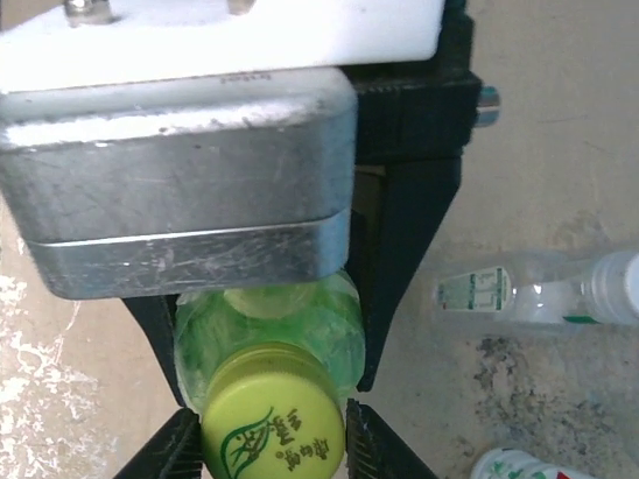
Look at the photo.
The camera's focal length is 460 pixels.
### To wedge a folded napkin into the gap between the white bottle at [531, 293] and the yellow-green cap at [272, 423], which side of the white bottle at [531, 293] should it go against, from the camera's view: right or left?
left

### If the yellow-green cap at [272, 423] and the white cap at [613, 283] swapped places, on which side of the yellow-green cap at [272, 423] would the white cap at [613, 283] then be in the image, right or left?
left

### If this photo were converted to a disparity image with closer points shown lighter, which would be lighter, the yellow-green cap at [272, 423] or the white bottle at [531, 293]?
the yellow-green cap

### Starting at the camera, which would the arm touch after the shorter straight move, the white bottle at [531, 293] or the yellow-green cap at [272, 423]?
the yellow-green cap

